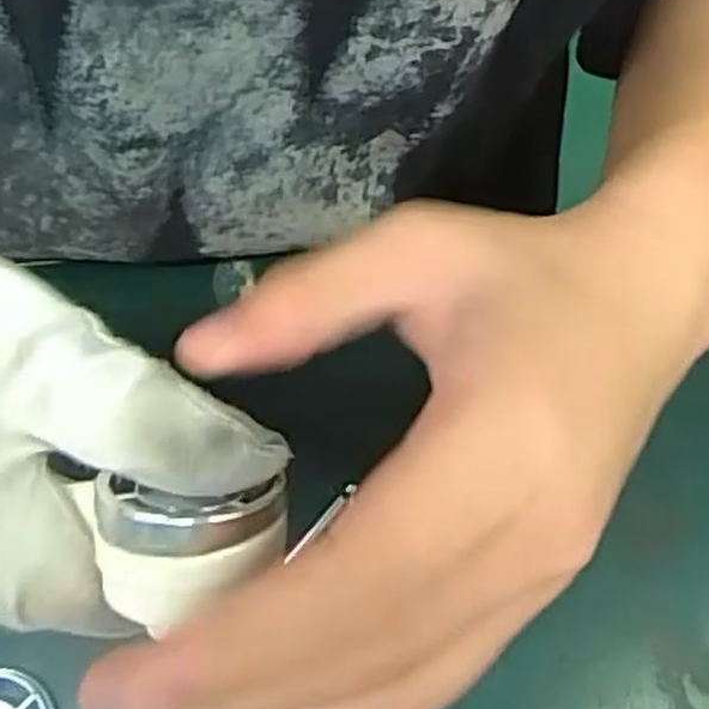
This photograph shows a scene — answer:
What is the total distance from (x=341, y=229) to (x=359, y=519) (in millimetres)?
181

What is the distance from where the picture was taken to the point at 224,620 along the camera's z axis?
0.499 ft

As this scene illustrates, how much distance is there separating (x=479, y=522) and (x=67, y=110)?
16.8cm

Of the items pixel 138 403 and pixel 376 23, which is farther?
pixel 376 23

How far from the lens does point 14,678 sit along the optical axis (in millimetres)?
267

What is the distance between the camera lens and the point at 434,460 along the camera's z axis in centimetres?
15.9

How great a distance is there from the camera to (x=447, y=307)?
181mm

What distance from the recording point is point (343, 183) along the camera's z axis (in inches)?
12.23

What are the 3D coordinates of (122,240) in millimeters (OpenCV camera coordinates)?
(-84, -43, 298)

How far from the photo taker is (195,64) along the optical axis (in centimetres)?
24.1

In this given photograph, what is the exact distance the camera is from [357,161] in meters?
0.306

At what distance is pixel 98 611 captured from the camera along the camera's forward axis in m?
0.181

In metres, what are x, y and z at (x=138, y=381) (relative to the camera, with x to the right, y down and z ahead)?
(-0.046, 0.004, 0.181)

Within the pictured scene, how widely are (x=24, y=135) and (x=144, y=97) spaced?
0.150ft

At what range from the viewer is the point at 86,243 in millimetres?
301

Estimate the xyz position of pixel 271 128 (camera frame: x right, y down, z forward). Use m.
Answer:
(-0.029, -0.078, 0.277)

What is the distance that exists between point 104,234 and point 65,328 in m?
0.123

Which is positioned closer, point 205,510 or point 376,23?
point 205,510

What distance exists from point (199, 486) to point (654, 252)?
0.127 metres

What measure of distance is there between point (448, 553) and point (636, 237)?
0.331ft
